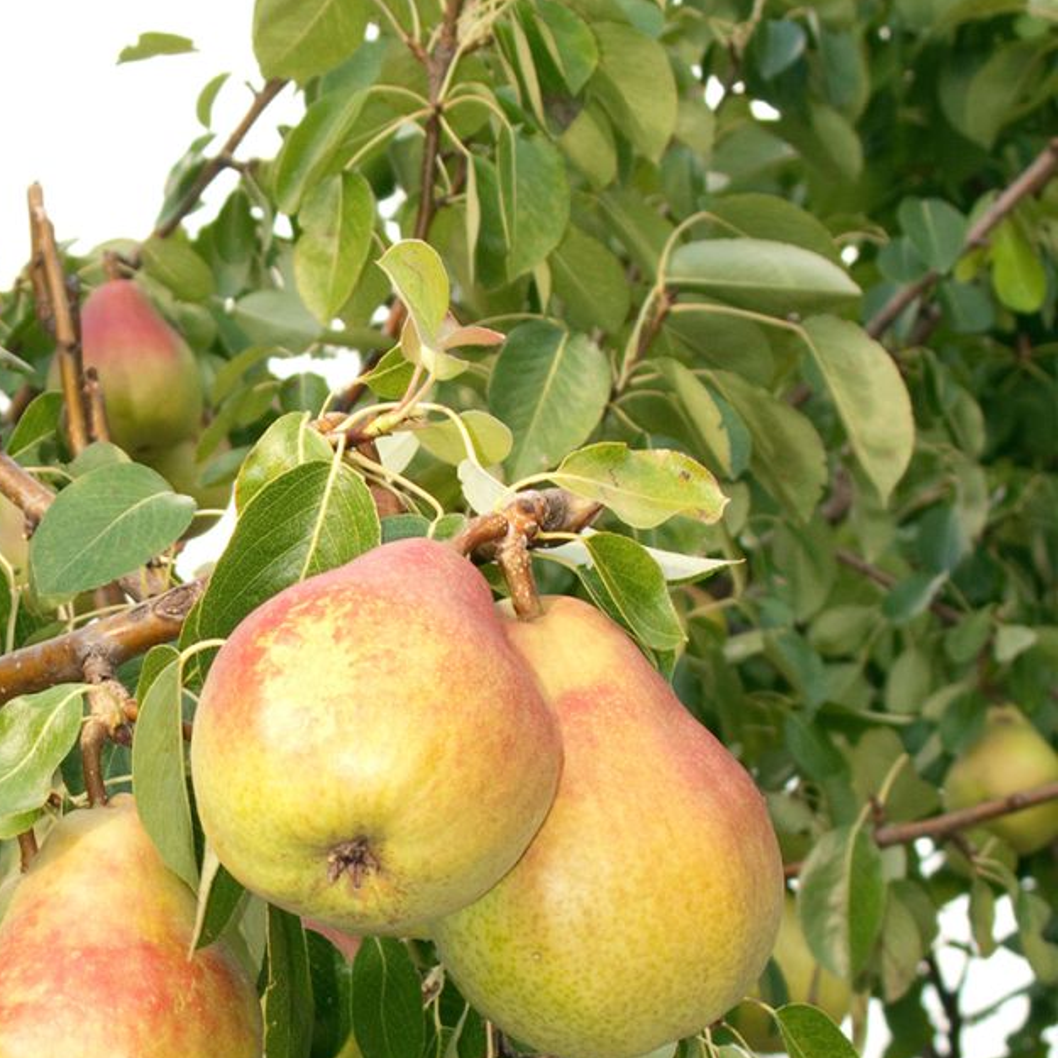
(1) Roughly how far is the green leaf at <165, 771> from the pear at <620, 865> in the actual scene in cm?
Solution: 9.5 cm
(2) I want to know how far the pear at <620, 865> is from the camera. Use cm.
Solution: 61.0 cm
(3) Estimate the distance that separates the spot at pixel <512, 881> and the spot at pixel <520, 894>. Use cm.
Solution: 0.4 cm
